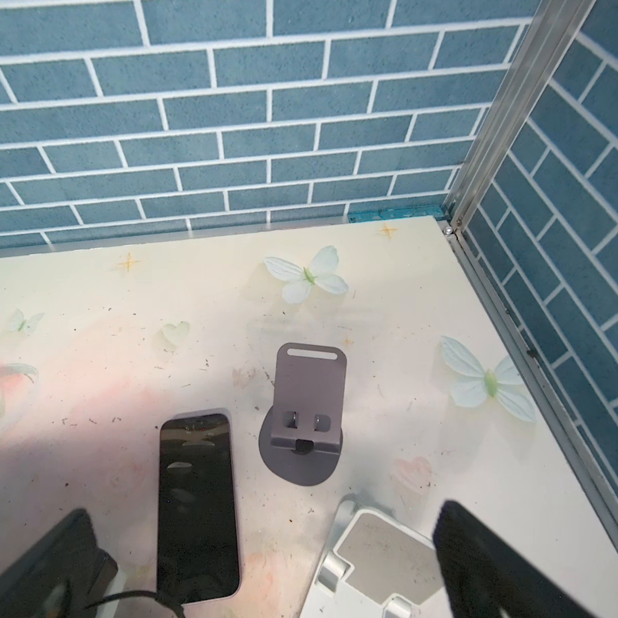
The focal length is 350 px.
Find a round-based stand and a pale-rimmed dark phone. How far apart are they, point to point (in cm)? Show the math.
Round-based stand: at (304, 466), depth ≈ 34.7 cm
Pale-rimmed dark phone: at (197, 509), depth ≈ 31.9 cm
Offset across the image ≈ 10.5 cm
Depth offset = 34.7 - 31.9 = 2.8 cm
Total distance = sqrt(offset across the image^2 + depth offset^2) = sqrt(10.5^2 + 2.8^2) = 10.9 cm
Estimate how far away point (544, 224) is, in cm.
41.6
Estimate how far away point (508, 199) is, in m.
0.472
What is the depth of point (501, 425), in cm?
36.5
